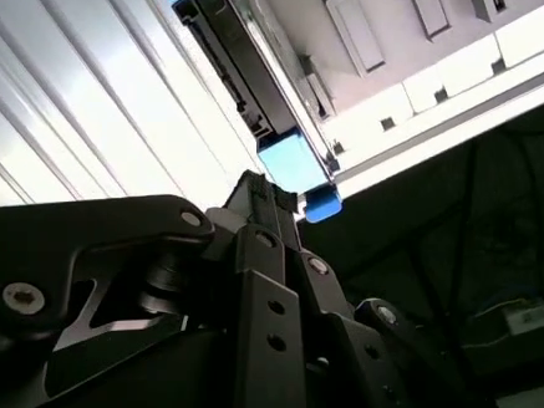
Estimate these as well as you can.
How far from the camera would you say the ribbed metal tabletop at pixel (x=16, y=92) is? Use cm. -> 34.8 centimeters.
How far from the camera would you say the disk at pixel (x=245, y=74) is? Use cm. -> 19.6 centimeters.
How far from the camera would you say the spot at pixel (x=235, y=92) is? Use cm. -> 19.9 centimeters.
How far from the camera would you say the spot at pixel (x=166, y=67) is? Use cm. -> 34.5 centimeters.
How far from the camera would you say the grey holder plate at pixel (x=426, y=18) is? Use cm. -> 32.1 centimeters.
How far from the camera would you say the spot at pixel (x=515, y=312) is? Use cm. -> 148.2 centimeters.
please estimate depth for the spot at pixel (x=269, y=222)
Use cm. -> 14.0 centimeters.
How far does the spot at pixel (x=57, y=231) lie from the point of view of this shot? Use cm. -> 8.5 centimeters.
